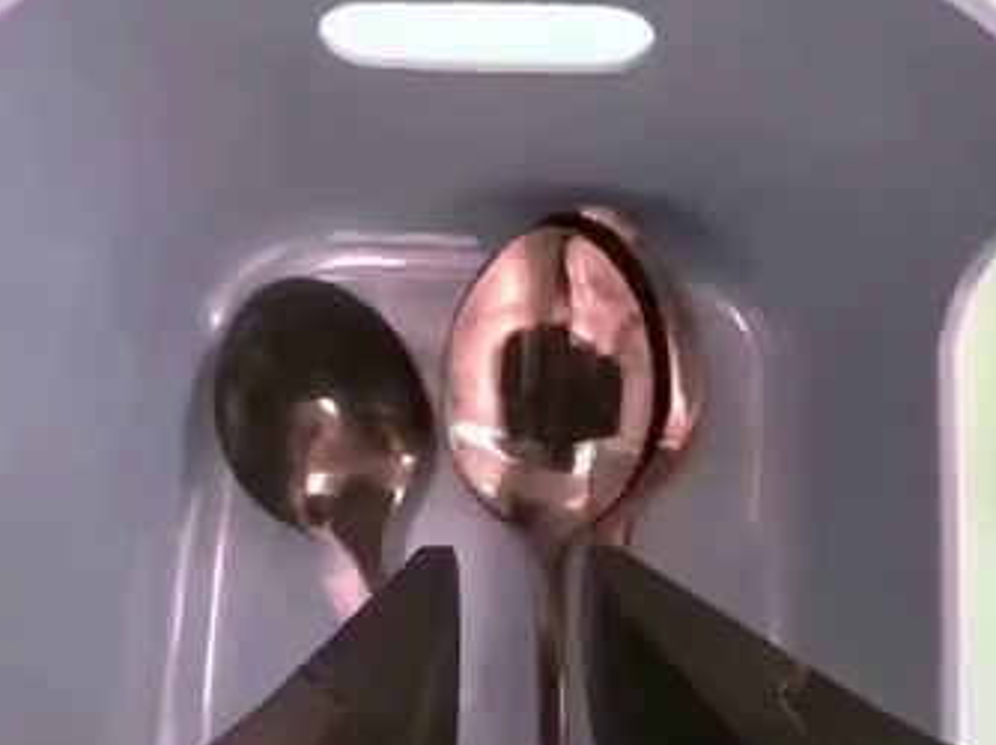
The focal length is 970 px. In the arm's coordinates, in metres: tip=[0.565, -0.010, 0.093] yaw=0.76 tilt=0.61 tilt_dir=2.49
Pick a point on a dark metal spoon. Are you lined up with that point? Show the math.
Dark metal spoon: pixel (562, 415)
Where the gripper would land if lowered vertically: (549, 624)
Offset right in the image ≈ 0.003 m
Offset up in the image ≈ 0.033 m
Image right, in the arm's axes = (cos(yaw), sin(yaw)) = (cos(0.76), sin(0.76)) = (0.725, 0.689)
Image up, in the arm's axes = (-sin(yaw), cos(yaw)) = (-0.689, 0.725)
Move = offset right · image right + offset up · image up = 0.003 · (0.725, 0.689) + 0.033 · (-0.689, 0.725) = (-0.021, 0.026) m
Target = tip + move = (0.565, -0.010) + (-0.021, 0.026) = (0.544, 0.016) m
Distance to move = √((-0.021)² + 0.026²) = 0.033 m
Lined up (within 0.02 m)? 0.033 ≥ 0.02, so no
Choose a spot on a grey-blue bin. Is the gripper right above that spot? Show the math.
Grey-blue bin: pixel (866, 439)
Where the gripper would land if lowered vertically: (549, 624)
Offset right in the image ≈ 0.052 m
Offset up in the image ≈ 0.029 m
Image right, in the arm's axes = (cos(yaw), sin(yaw)) = (cos(0.76), sin(0.76)) = (0.725, 0.689)
Image up, in the arm's axes = (-sin(yaw), cos(yaw)) = (-0.689, 0.725)
Move = offset right · image right + offset up · image up = 0.052 · (0.725, 0.689) + 0.029 · (-0.689, 0.725) = (0.018, 0.057) m
Target = tip + move = (0.565, -0.010) + (0.018, 0.057) = (0.583, 0.047) m
Distance to move = √(0.018² + 0.057²) = 0.060 m
Lined up (within 0.02 m)? 0.060 ≥ 0.02, so no
